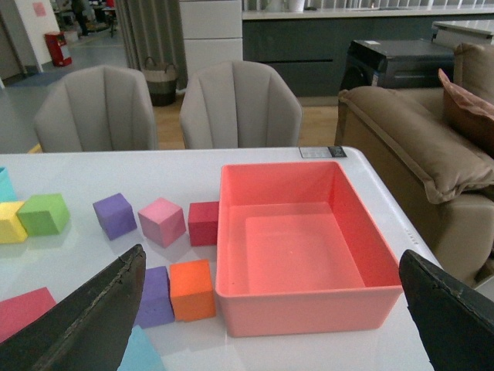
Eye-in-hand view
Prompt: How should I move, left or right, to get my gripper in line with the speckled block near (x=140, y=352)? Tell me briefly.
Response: Left, as far as I can tell.

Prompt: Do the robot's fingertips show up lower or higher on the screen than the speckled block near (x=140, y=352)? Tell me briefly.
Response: The robot's fingertips are higher in the photo.

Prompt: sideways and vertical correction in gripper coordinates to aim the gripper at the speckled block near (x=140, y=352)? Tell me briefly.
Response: It's 13.3 centimetres left and 27.1 centimetres down.

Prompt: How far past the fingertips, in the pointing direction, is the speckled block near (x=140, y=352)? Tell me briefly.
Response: About 13.5 centimetres.

